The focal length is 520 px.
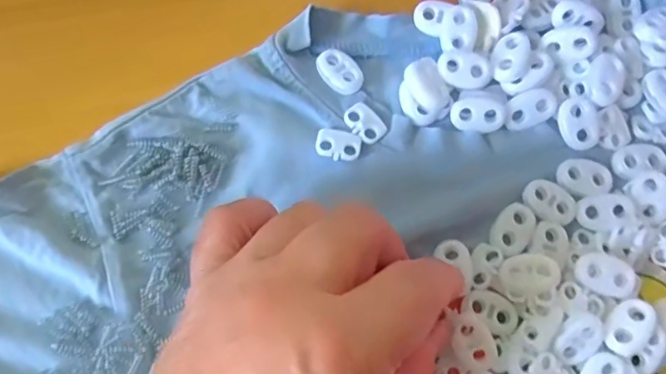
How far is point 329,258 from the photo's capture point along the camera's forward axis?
0.152m

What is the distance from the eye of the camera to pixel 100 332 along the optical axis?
0.645 ft

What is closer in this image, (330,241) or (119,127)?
(330,241)

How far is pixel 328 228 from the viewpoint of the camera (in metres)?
0.160

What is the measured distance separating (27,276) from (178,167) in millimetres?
72

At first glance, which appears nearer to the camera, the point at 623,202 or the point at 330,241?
the point at 330,241

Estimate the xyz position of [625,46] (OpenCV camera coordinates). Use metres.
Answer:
(0.125, -0.060, 0.221)

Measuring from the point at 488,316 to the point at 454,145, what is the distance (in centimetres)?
7.1

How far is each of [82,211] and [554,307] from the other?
18.8cm

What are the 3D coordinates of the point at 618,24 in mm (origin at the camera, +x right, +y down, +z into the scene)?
(126, -72, 228)

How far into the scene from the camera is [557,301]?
0.648ft

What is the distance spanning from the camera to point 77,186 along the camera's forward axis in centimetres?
20.8

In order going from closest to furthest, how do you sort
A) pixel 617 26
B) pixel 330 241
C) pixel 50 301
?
pixel 330 241, pixel 50 301, pixel 617 26

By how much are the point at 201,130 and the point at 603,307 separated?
176mm

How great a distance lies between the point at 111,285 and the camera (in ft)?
0.651

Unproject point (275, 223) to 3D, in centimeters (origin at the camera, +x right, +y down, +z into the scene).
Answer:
(-1.9, 1.2, 17.1)

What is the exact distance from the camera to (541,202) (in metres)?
0.210

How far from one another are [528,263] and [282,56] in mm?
130

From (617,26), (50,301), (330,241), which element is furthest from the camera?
(617,26)

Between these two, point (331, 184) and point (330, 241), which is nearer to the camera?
point (330, 241)

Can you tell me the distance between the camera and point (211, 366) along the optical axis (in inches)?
5.40

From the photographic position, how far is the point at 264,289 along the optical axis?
14.4cm

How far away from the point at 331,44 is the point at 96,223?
123mm
